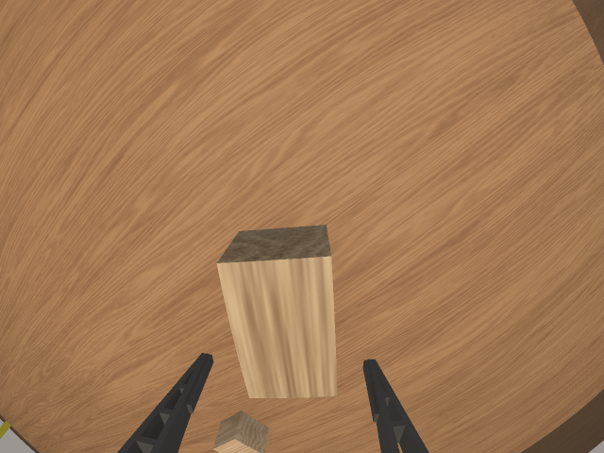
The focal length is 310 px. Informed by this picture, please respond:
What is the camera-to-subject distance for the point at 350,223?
8.36 inches

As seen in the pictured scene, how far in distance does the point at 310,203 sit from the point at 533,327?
0.844 ft

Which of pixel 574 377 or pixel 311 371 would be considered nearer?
pixel 311 371

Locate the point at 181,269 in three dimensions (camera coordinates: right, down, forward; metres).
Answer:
(-0.094, 0.033, 0.227)

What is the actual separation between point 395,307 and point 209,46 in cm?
23.7

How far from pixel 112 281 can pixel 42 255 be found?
9.3 centimetres

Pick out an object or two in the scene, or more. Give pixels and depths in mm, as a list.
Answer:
- block (282,310): 170 mm

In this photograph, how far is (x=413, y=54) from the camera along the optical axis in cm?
17.6

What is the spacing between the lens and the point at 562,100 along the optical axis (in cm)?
17.6

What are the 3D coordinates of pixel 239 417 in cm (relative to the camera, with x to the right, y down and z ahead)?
(-6.3, 19.1, 26.4)

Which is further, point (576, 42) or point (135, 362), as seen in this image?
point (135, 362)

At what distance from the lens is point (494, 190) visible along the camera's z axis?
0.201 metres

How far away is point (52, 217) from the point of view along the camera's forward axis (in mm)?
218

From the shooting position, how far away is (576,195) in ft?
0.651

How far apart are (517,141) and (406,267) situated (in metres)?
0.132

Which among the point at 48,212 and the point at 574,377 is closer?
the point at 48,212

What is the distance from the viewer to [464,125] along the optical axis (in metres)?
0.189

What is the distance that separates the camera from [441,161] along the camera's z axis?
197mm
